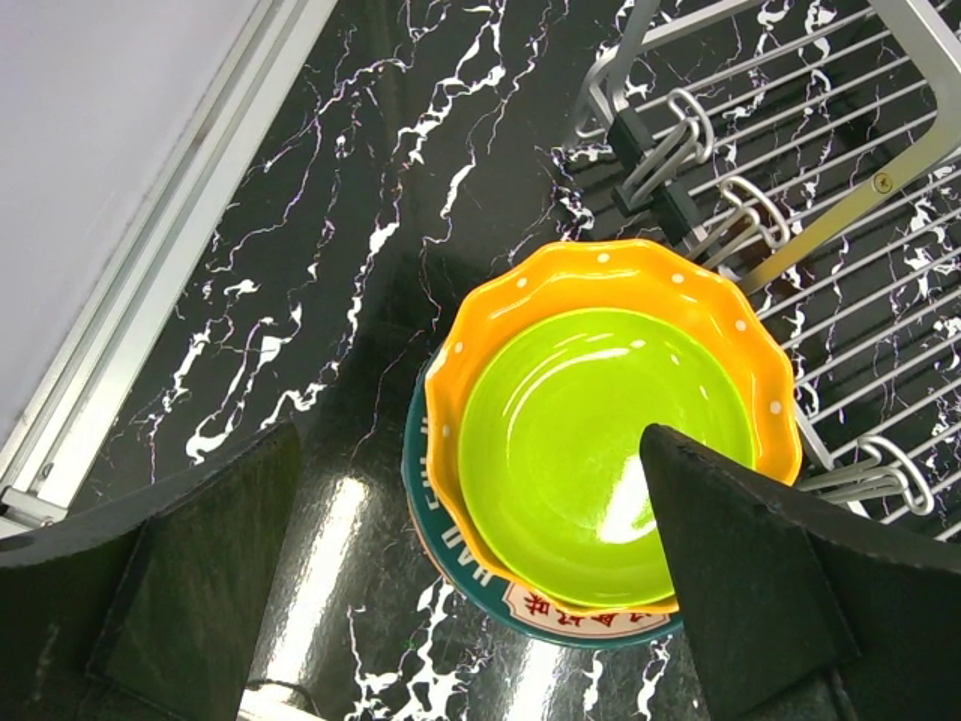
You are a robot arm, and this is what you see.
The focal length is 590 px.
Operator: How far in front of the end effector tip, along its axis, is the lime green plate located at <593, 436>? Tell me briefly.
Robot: 84 mm along the approach axis.
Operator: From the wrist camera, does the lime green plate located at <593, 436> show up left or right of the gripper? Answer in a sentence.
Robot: That's right.
